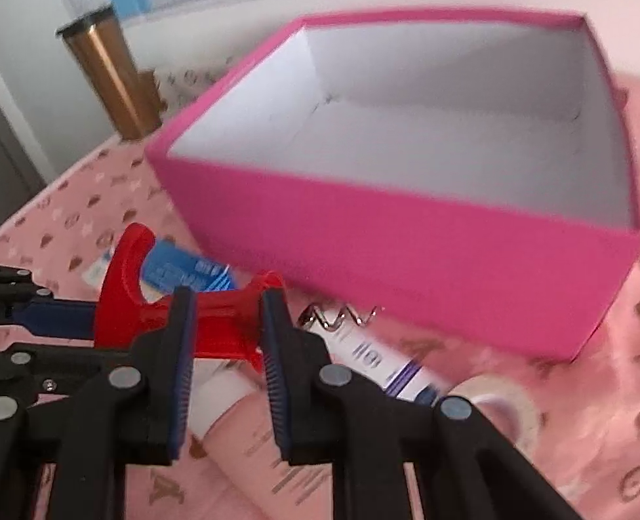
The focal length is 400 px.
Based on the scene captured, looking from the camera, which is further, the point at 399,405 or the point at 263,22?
the point at 263,22

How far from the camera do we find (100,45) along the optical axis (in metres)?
0.401

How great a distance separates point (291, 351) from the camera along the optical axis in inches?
3.78

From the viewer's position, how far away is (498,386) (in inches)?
7.58

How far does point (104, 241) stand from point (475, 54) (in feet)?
1.305

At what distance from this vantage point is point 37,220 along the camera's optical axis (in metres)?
0.408

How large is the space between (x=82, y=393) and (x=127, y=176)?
1.429ft

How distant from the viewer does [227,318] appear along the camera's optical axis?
130mm

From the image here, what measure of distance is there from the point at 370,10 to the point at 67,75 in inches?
32.15

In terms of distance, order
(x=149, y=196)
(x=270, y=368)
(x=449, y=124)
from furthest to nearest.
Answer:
1. (x=149, y=196)
2. (x=449, y=124)
3. (x=270, y=368)

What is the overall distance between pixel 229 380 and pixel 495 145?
0.285m

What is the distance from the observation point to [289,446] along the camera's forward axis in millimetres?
74

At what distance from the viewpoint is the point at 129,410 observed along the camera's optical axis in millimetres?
71

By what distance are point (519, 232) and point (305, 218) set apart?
0.109 meters

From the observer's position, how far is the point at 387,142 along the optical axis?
1.189 feet

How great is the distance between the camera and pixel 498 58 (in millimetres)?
305

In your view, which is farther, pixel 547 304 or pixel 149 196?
pixel 149 196

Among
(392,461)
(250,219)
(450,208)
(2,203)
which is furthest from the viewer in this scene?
(2,203)

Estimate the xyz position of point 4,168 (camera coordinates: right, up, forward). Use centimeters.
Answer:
(-112.9, 30.2, 110.6)

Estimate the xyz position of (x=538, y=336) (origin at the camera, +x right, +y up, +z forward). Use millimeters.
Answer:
(119, -44, 191)

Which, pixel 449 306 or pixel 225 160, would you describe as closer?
pixel 449 306

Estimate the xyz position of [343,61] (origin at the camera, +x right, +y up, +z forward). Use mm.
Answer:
(32, 202, 384)

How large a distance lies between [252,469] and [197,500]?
4.8 centimetres
